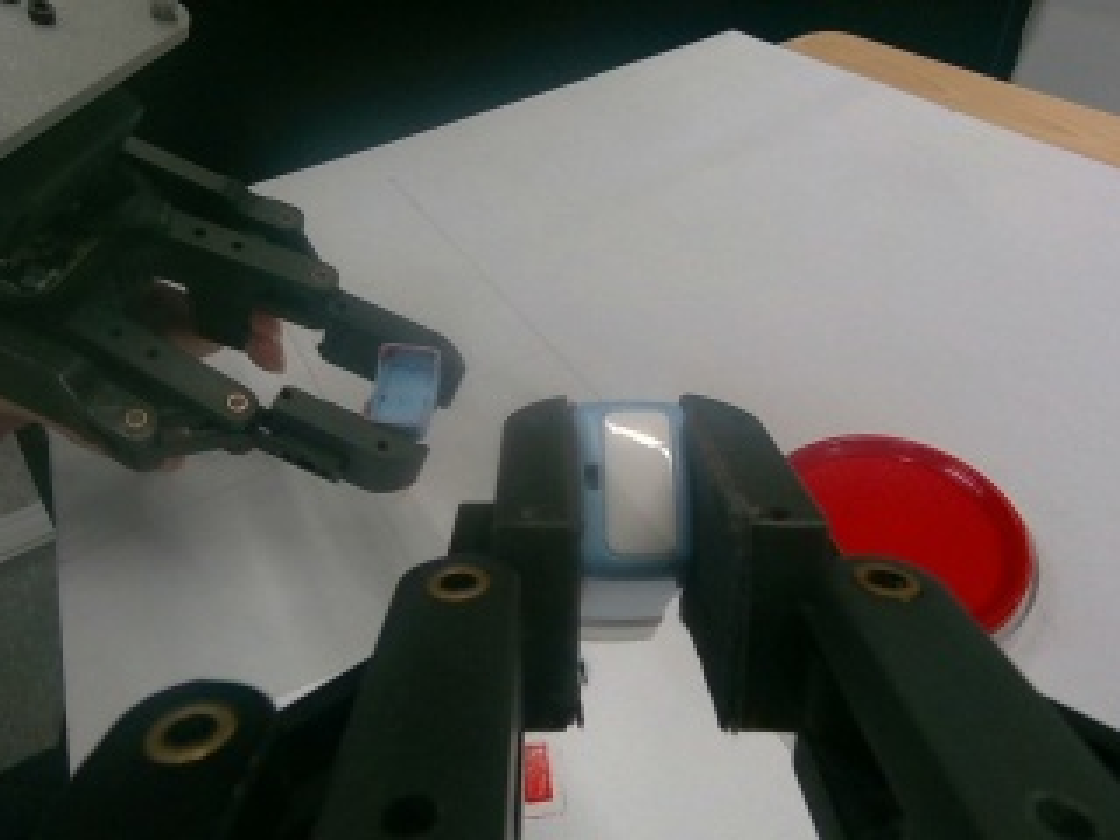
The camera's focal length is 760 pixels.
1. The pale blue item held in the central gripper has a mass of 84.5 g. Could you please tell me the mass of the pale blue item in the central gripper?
The pale blue item in the central gripper has a mass of 84.5 g.
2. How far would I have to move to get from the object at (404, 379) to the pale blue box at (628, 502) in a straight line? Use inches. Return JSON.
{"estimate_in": 4.9}
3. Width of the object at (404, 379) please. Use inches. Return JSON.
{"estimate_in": 0.6}
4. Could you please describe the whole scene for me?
Two dark grippers are held above a white-covered surface, each holding a pale blue item. A red object rests on the right side of the surface, and part of a hand can be seen behind the gripper on the left.
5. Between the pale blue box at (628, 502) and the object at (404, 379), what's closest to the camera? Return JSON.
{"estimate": "pale blue box"}
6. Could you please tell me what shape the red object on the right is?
The red object on the right is round.
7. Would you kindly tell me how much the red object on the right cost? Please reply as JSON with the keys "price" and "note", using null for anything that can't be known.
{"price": null, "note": "The price can't be told from the photo."}
